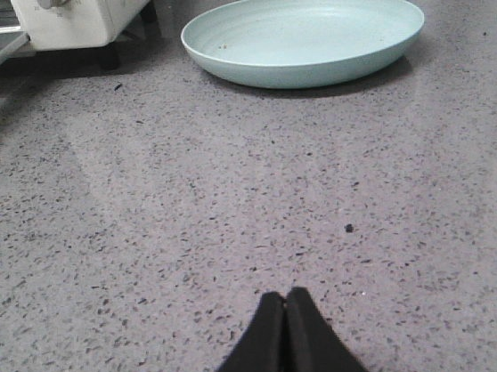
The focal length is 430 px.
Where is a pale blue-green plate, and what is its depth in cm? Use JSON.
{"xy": [263, 44], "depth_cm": 40.3}
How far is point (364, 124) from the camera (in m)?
0.276
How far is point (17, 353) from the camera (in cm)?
16.0
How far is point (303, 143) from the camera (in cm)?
26.3
